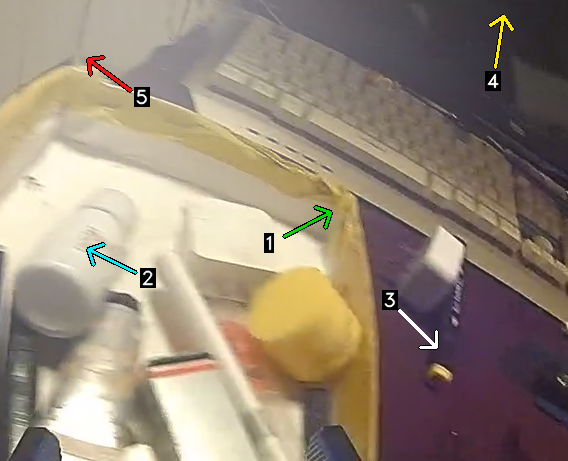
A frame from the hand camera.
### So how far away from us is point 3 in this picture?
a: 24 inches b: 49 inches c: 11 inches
c

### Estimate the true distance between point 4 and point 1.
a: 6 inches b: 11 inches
b

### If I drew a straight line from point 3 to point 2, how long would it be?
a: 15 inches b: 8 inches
b

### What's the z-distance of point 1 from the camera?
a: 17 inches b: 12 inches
b

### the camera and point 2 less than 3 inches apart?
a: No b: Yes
a

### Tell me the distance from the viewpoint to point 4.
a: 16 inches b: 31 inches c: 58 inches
a

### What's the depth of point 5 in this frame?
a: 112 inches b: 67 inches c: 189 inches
b

